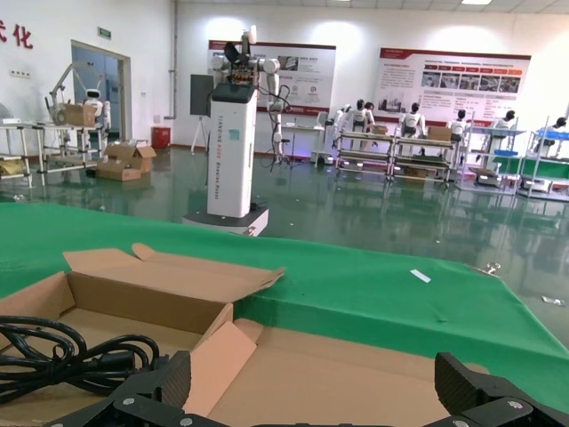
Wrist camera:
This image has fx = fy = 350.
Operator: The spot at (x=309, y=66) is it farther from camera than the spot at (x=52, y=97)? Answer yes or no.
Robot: Yes.
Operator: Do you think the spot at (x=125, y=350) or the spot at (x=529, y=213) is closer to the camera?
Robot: The spot at (x=125, y=350).
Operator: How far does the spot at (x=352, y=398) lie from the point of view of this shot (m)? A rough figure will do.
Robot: Roughly 0.4 metres.
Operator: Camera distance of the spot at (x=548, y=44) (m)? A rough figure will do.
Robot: Roughly 5.6 metres.
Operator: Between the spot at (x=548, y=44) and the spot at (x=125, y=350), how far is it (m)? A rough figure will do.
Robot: Roughly 7.5 metres.
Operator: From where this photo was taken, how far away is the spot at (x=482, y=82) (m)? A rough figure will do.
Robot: Roughly 5.9 metres.
